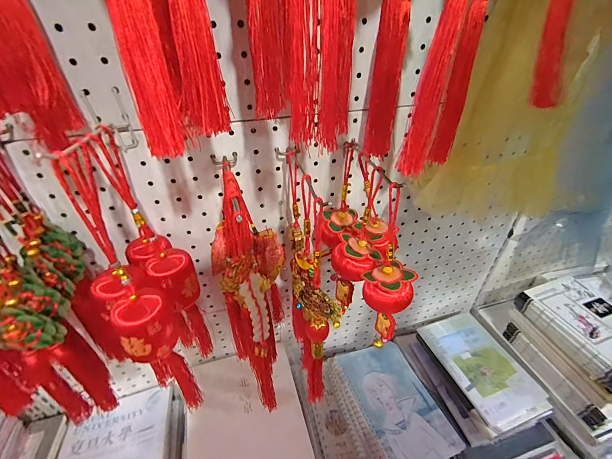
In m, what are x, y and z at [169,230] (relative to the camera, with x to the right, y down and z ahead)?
(-0.176, 0.001, 0.383)

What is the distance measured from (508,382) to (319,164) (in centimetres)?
54.5

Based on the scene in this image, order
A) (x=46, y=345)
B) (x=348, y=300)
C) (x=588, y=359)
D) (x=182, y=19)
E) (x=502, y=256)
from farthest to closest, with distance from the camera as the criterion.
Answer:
(x=502, y=256) > (x=588, y=359) > (x=348, y=300) > (x=46, y=345) > (x=182, y=19)

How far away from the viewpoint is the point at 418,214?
0.48 metres

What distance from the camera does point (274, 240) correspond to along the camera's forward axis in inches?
14.00

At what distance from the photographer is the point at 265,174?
0.37 metres

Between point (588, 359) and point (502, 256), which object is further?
point (502, 256)

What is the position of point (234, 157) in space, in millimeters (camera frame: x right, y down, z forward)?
(-83, -84, 348)

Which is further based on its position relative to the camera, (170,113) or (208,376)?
(208,376)

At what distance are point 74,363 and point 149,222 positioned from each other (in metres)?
0.17

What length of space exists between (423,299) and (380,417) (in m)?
0.26

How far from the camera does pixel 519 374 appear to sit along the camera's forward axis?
57.3 cm

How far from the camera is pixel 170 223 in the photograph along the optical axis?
378 millimetres

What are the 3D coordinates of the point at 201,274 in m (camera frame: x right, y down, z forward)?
(-0.152, 0.066, 0.435)

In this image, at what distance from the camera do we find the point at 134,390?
0.55 metres

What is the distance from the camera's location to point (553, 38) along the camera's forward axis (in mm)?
236

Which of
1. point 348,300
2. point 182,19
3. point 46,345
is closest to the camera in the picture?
point 182,19

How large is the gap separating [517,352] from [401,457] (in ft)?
1.18

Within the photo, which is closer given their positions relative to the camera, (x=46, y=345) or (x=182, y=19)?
(x=182, y=19)

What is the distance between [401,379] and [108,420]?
528 millimetres

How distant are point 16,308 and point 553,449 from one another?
2.611ft

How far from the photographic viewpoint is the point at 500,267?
65.5 cm

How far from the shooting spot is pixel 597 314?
0.56m
